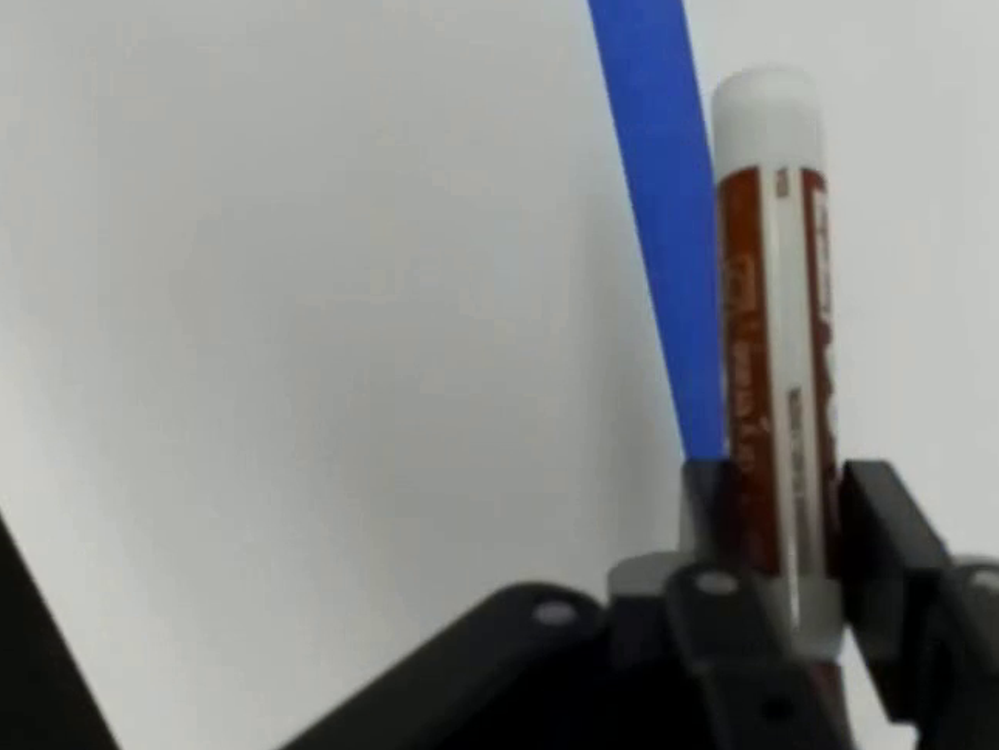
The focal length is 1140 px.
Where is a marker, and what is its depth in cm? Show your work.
Location: (772, 191)
Edges: (723, 368), (830, 363)
Span in the image = √((830 − 723)² + (368 − 363)²) = 107 px
Actual span ≈ 1.5 cm
Depth = focal length × actual span ÷ span in the image = 1140 × 1.5 ÷ 107 = 16.0 cm
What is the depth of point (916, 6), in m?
0.277
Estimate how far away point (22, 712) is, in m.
1.300
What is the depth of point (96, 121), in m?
0.318
